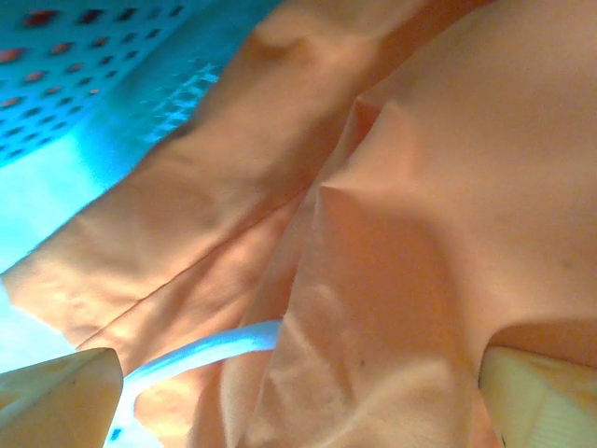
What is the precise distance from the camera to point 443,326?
84 millimetres

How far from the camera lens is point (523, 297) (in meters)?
0.079

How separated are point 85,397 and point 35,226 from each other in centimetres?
13.9

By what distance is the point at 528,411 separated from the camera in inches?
2.99

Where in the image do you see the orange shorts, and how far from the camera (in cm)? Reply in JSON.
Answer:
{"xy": [420, 187], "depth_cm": 8.4}

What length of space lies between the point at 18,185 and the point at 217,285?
5.30 inches

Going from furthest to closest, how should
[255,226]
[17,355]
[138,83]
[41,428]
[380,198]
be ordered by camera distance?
1. [17,355]
2. [138,83]
3. [255,226]
4. [380,198]
5. [41,428]

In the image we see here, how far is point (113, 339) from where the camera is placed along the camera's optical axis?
0.115 meters

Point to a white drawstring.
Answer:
[205,350]

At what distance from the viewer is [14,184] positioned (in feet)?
0.576

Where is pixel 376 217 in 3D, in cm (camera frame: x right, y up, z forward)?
(1.9, 0.2, 8.9)

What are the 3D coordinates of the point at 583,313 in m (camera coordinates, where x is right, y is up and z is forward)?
(0.059, -0.018, 0.075)

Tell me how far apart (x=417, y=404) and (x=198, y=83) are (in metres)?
0.123

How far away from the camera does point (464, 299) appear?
85 millimetres

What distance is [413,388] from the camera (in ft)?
0.261

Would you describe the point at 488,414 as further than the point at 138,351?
No

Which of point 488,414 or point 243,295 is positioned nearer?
point 488,414

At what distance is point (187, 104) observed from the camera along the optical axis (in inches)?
5.39

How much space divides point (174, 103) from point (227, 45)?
0.030 metres
